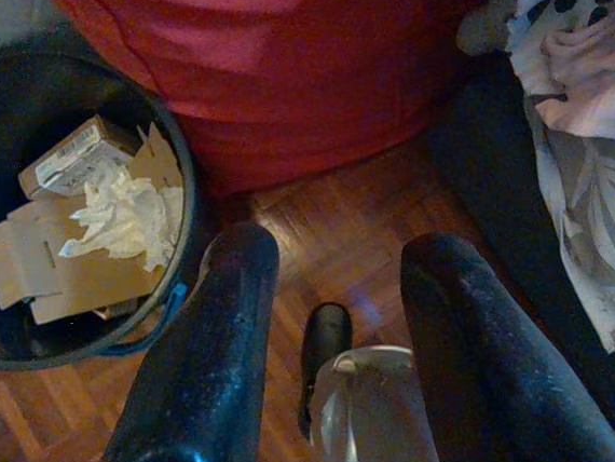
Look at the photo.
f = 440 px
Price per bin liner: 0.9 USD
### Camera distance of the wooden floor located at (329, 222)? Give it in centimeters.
Close to 66.0 cm.

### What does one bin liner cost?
One bin liner costs 0.9 USD.

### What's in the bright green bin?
The bin is black, not bright green, and it holds cardboard and crumpled tissue or paper.

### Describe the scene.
Two dark gripper fingers reach over a wooden parquet floor. On the left is a black bin holding cardboard and crumpled paper, with a large red surface at the top and patterned fabric on the right. A pale, shiny rounded object and a small dark elongated one sit between the fingers.

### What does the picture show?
A gripper's view of a parquet floor with a black bin of cardboard and paper, something large and red, and some patterned fabric.

